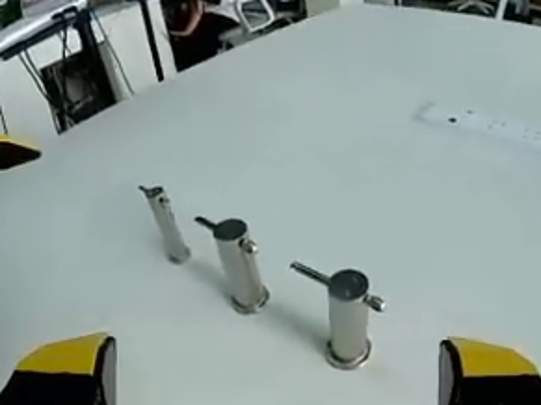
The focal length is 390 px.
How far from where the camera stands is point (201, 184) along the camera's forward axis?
0.375m

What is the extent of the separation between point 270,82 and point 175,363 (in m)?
0.447

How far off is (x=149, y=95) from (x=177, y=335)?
0.466 meters

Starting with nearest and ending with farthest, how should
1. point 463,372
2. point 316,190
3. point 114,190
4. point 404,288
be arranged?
point 463,372
point 404,288
point 316,190
point 114,190

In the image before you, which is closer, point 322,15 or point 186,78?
point 186,78

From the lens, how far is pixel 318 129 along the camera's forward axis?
16.92 inches

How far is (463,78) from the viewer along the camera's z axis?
0.497 meters

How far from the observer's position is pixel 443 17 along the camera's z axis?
799 mm

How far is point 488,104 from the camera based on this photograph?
426 mm

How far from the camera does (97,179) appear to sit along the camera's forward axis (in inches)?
16.22

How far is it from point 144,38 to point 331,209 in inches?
79.61

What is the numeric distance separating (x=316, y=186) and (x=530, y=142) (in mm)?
242

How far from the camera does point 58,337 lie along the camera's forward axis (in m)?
0.243

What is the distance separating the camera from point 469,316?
8.53 inches

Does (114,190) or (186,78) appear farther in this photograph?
(186,78)

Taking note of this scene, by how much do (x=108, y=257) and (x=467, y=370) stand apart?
0.942 ft

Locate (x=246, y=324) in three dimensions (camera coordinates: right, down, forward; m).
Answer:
(-0.015, 0.078, 0.242)

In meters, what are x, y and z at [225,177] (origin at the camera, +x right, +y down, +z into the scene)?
(-0.043, -0.024, 0.378)

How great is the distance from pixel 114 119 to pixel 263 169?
28.9 cm

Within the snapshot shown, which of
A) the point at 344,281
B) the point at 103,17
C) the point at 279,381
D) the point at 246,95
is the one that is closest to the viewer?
the point at 344,281

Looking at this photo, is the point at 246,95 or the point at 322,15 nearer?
the point at 246,95

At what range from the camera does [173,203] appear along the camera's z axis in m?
0.355

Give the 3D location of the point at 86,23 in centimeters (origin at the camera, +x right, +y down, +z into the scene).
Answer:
(-39.7, -38.2, 72.0)
